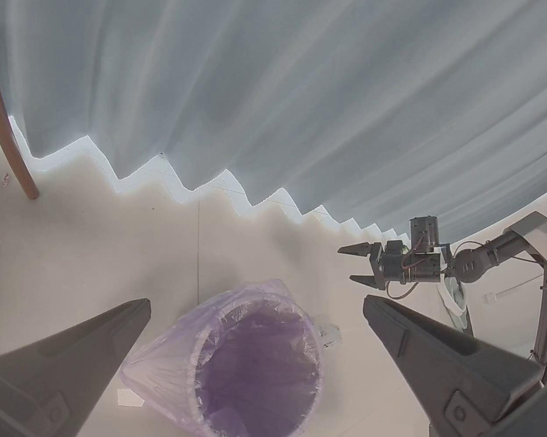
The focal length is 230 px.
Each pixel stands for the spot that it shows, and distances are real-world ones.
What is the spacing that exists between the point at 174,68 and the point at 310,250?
68.0 centimetres

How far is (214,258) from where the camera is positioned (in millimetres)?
563

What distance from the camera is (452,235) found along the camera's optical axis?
4.955ft

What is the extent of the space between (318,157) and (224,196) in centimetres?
30.8

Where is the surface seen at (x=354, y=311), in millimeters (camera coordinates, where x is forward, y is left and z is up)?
(817, -307, -353)

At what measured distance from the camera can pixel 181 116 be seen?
432 millimetres

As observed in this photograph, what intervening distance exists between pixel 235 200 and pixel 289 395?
516mm

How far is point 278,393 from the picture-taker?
12.53 inches

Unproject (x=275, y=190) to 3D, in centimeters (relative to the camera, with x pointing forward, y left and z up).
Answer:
(59.7, -0.6, 7.5)

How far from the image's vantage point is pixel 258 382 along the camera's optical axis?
13.72 inches

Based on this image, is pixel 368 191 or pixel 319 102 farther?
pixel 368 191

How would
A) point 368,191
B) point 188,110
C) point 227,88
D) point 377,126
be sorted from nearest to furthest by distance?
point 227,88 < point 188,110 < point 377,126 < point 368,191

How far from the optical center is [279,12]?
9.44 inches

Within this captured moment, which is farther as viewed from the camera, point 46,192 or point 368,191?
point 368,191

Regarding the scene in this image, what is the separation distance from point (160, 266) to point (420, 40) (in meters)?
0.68

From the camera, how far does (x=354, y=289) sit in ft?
2.84

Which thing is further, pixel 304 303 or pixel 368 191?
pixel 368 191

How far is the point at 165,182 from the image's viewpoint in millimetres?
551

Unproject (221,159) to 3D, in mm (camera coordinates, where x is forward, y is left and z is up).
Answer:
(485, 114, 130)

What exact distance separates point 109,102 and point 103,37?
0.12 m

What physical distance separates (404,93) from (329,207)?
576 millimetres

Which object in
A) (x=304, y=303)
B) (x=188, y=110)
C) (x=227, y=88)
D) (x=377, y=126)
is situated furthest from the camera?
(x=304, y=303)

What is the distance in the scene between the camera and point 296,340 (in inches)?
14.04
